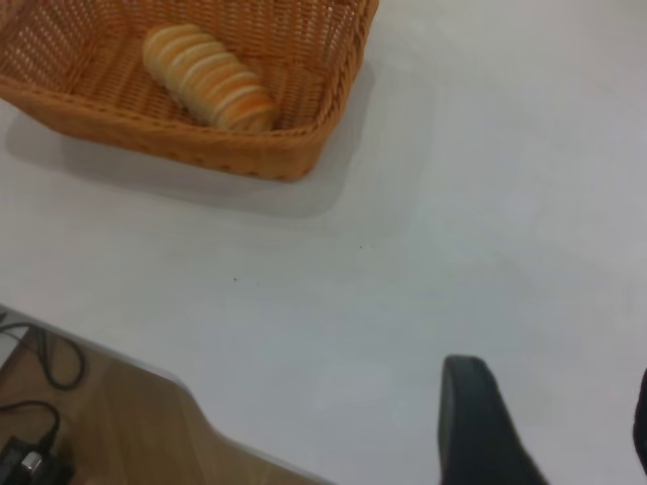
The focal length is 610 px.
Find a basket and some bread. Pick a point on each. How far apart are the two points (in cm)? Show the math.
Basket: pixel (244, 152), depth: about 45.0 cm
Bread: pixel (208, 76), depth: about 50.2 cm
Difference in the image plane: about 7.8 cm
Depth difference = 50.2 - 45.0 = 5.2 cm
Total distance = sqrt(difference in the image plane^2 + depth difference^2) = sqrt(7.8^2 + 5.2^2) = 9.4 cm
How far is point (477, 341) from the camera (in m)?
0.45
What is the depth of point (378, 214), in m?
0.50
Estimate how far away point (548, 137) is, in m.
0.55
